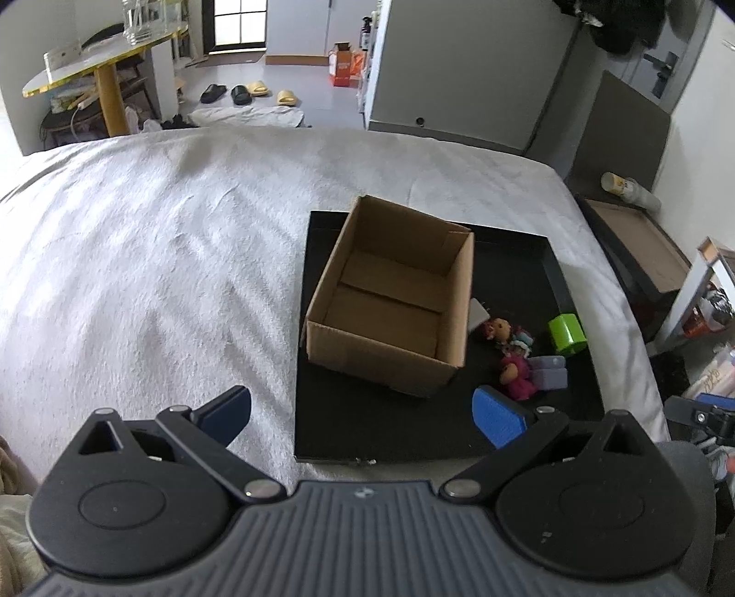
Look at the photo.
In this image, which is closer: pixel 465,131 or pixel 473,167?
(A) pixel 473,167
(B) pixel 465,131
A
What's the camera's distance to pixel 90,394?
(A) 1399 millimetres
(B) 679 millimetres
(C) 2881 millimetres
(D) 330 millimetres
D
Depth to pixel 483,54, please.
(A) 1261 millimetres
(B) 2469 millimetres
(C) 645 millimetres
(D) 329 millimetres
A
